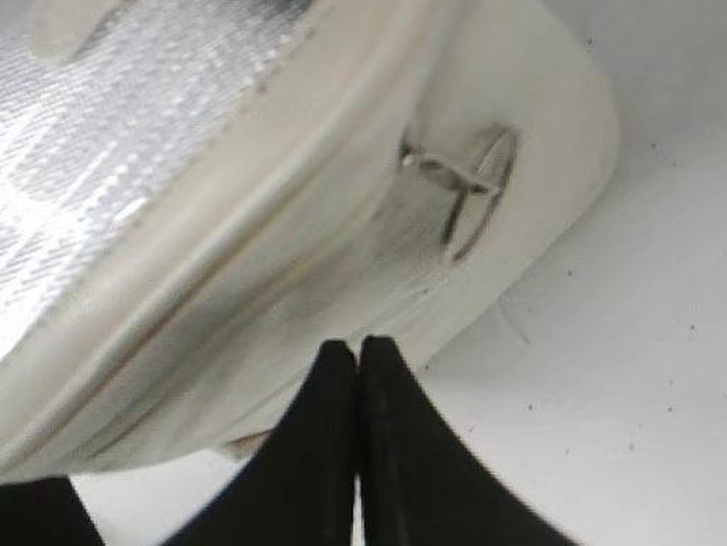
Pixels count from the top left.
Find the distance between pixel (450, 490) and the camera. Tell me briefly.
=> Looks like 8 centimetres.
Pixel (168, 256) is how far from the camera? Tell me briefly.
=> Estimated at 9 centimetres.
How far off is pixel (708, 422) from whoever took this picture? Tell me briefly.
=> About 17 centimetres.
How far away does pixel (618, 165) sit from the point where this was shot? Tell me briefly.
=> Around 18 centimetres.
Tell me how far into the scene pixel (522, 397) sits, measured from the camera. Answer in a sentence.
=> It's 19 centimetres away.
